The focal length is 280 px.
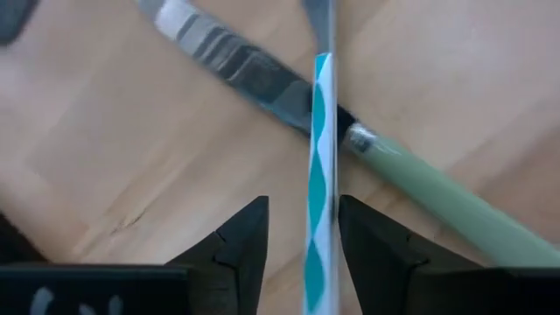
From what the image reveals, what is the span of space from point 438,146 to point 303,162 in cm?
5.2

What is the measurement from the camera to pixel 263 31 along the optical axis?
11.0 cm

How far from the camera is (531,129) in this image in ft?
0.34

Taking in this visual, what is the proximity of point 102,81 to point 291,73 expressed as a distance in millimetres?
84

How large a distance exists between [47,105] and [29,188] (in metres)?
0.04

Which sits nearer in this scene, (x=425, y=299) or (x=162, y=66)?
(x=425, y=299)

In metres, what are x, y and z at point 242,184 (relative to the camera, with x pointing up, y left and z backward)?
(-0.010, 0.017, -0.122)

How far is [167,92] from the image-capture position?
12.0 centimetres

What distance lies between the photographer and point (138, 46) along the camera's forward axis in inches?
4.67

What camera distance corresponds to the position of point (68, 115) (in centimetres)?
12.9

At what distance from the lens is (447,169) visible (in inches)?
4.29

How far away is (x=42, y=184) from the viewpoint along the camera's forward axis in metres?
0.14

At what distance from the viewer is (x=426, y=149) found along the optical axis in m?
0.11

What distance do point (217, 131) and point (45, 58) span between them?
0.09m

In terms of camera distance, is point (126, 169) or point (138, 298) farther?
point (126, 169)

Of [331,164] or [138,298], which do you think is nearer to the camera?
[138,298]

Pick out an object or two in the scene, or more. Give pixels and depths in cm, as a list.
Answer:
- light blue utensil (319, 175): 10.4 cm
- pale green knife (409, 175): 10.9 cm

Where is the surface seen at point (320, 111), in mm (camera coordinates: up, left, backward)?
(18, -14, -103)
